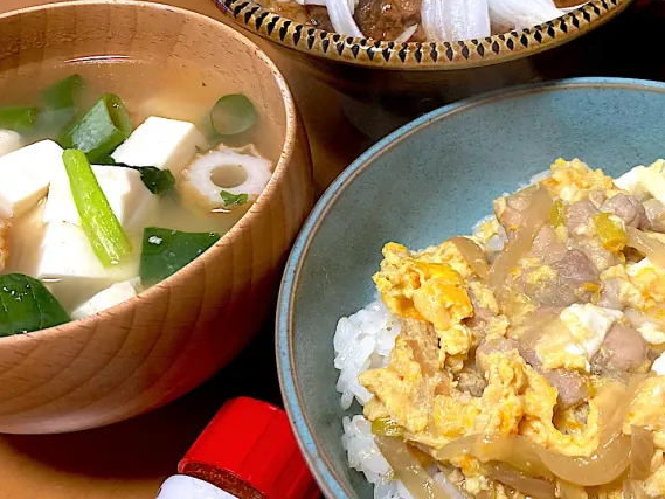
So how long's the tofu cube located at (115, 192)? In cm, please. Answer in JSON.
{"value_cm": 3.0}
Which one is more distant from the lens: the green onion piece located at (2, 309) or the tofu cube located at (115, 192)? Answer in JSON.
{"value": "tofu cube"}
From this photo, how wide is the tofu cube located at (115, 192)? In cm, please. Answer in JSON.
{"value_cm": 2.0}
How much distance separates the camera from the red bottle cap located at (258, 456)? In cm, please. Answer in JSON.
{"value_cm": 25.7}
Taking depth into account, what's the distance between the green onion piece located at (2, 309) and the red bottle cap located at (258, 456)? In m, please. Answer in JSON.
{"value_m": 0.069}
